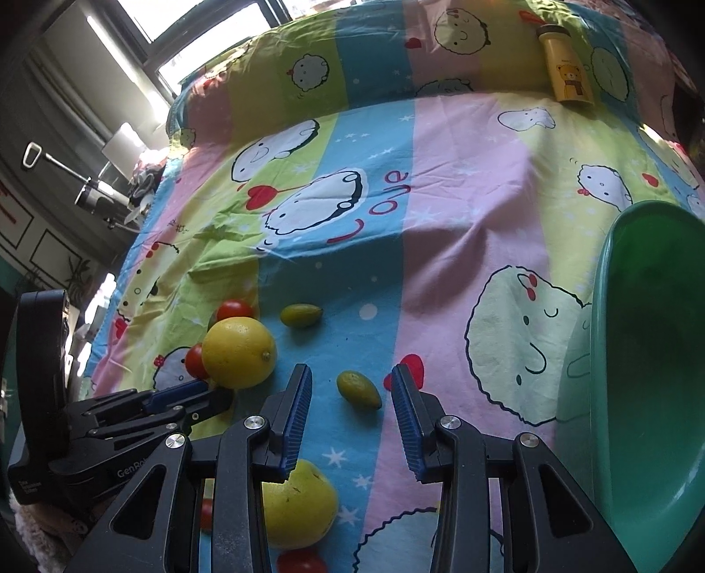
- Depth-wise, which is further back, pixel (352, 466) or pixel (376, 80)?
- pixel (376, 80)
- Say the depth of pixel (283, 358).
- 199 mm
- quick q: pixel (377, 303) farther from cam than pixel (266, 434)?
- yes
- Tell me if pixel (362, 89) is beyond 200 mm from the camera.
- yes
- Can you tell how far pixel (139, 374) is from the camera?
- 248 mm
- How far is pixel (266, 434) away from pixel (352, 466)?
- 95 mm
